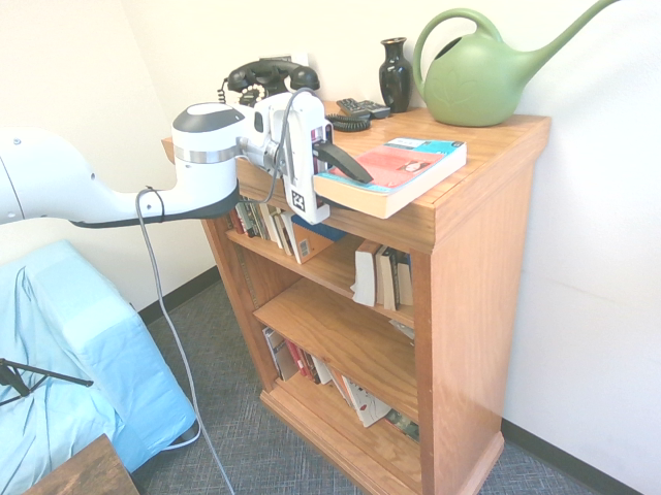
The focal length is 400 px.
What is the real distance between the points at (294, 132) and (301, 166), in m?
0.053
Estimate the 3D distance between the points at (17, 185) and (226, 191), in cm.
27.2
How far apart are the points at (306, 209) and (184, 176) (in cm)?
19.7
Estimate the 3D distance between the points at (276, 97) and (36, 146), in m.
0.305
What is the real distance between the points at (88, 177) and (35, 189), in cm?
6.1
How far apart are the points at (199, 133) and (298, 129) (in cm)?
15.1
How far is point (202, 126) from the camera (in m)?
0.590
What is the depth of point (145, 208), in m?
0.601
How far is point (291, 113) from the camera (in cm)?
54.7
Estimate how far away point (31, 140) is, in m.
0.472
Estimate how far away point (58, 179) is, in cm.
48.8
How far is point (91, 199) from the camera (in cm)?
53.1
